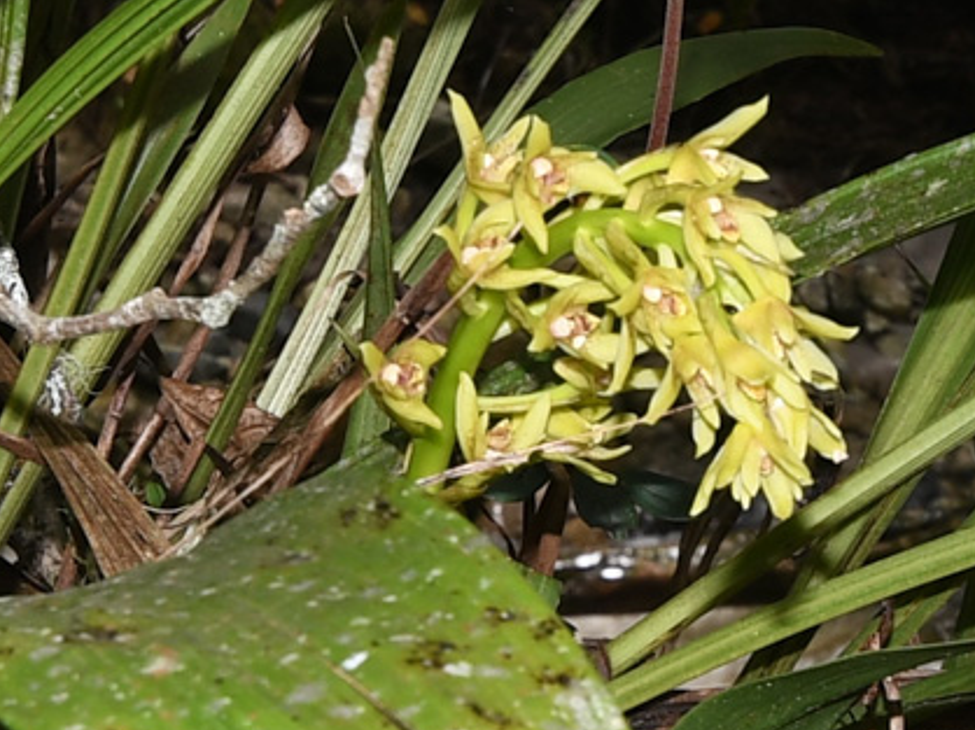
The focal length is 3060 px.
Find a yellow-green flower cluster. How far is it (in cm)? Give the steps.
Pixel: (616, 318)
Edges: (362, 348), (840, 337)
Size in pixels = sqrt((840 - 362)^2 + (348 - 337)^2) = 478 px
Real size: about 11.9 cm
Distance from the camera = focal length * real size / size in pixels = 3060 * 11.9 / 478 = 76.2 cm
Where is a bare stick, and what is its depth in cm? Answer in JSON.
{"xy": [15, 302], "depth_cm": 81.0}
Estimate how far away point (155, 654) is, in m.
0.596
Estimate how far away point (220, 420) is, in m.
1.061
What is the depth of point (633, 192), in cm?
75.4
